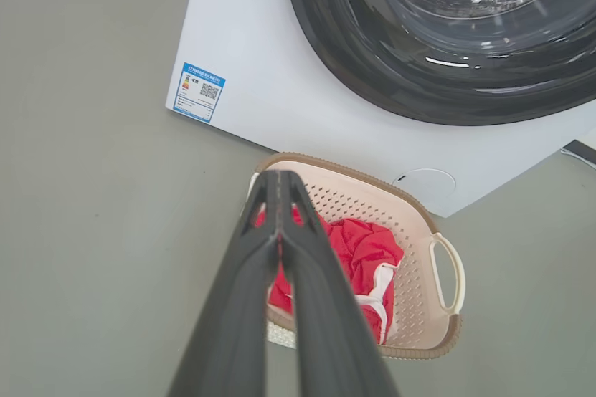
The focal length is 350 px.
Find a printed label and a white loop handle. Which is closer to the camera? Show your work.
Printed label: at (201, 86), depth ≈ 59.9 cm
White loop handle: at (455, 306), depth ≈ 45.9 cm
Depths: 45.9 < 59.9
Closer to the camera: white loop handle
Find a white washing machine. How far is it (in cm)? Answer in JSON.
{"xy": [433, 19], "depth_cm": 46.8}
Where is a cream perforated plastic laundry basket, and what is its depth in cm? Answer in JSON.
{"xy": [351, 195], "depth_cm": 59.1}
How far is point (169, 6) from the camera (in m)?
0.86
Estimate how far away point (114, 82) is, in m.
0.66
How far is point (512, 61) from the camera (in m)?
0.47
